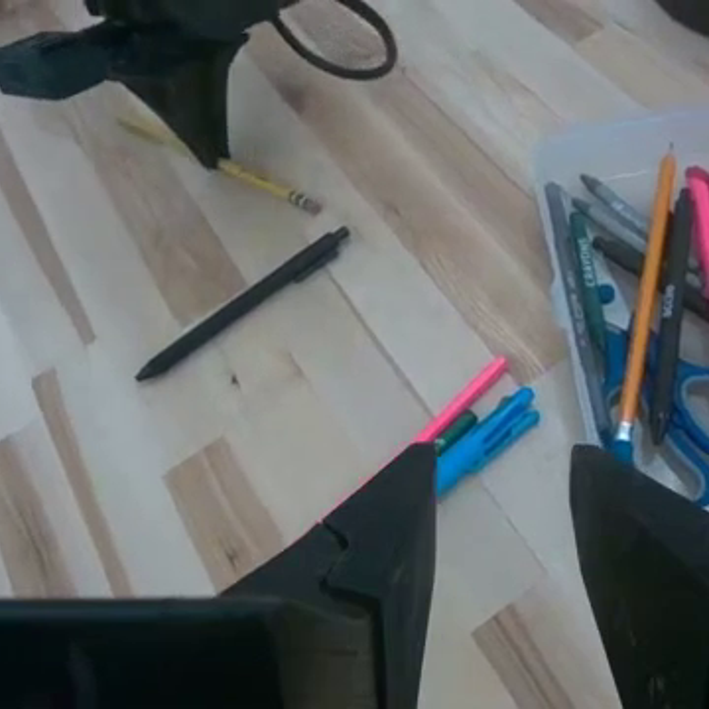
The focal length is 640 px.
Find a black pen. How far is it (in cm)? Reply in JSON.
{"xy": [320, 253], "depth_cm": 37.3}
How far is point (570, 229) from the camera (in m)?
0.35
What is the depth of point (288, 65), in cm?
45.3
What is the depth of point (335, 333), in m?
0.35
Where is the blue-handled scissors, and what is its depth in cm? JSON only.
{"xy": [698, 446], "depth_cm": 29.0}
